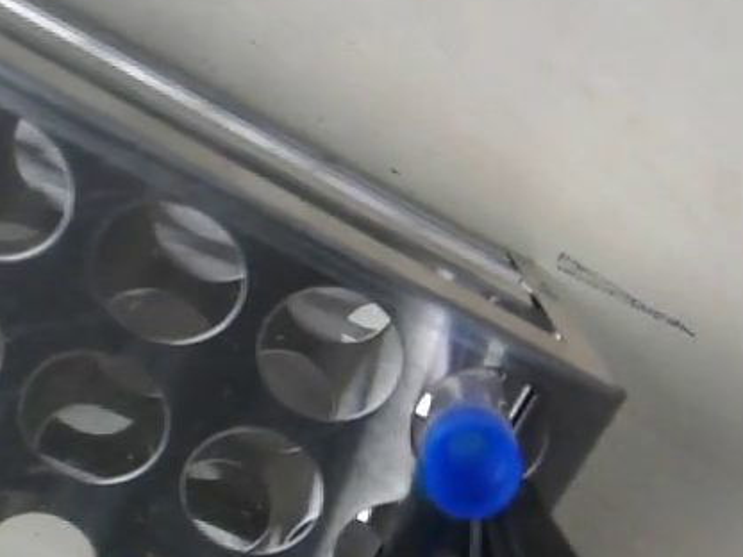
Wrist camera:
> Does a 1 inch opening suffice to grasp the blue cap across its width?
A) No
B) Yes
B)
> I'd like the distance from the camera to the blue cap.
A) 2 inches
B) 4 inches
B)
